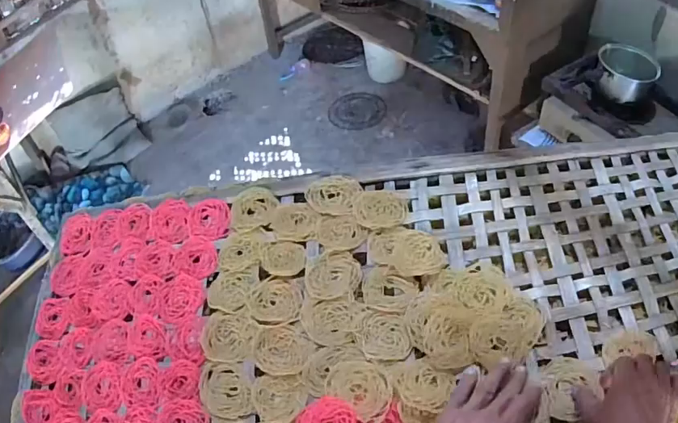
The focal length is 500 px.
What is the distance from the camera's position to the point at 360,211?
649 millimetres

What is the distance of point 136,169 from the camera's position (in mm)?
2075

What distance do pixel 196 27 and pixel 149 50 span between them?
0.233 metres

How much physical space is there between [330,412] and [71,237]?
49.6 cm

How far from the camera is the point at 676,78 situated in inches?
48.05

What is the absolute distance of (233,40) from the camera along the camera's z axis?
2.257m

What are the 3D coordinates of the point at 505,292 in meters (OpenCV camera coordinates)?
(0.188, 0.094, 0.540)

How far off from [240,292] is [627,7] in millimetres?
1440

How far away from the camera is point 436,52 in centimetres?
153.6

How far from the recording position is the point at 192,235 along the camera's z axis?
669 mm

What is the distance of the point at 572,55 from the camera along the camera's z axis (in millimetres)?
1447

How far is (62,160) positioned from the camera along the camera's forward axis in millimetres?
1858

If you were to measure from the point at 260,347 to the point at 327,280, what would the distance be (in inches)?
4.56

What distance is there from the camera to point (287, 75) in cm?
230.0

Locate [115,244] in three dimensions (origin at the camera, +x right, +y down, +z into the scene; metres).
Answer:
(-0.338, 0.047, 0.684)

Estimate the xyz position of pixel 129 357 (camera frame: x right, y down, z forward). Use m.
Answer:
(-0.276, 0.175, 0.568)
